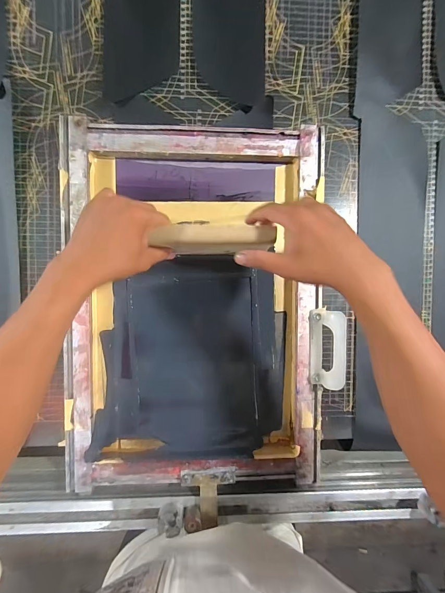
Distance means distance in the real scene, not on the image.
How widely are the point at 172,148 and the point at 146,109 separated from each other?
0.290 feet

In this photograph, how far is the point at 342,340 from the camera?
0.432m

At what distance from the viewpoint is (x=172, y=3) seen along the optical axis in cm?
45.7

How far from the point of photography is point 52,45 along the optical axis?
0.451 m

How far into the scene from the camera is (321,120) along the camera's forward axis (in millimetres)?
478

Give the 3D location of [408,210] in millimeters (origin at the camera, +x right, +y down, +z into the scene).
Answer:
(314, -146, 493)

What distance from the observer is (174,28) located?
458mm

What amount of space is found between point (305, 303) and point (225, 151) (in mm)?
264

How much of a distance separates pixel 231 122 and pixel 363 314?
1.223ft

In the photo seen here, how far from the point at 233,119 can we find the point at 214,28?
0.138 meters

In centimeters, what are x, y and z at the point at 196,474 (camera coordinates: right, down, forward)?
(-4.2, 28.1, 46.2)

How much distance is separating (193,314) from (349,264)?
277mm

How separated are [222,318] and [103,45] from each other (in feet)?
1.501

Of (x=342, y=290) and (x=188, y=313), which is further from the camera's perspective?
(x=188, y=313)

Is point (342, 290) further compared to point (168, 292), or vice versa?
point (168, 292)

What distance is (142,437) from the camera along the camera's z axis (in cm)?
47.8

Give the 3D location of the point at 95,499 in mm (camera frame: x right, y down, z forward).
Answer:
(-200, 320, 459)

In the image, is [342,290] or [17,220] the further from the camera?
[17,220]

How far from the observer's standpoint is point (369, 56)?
0.481m

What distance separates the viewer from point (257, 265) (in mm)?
329

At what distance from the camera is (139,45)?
453 mm
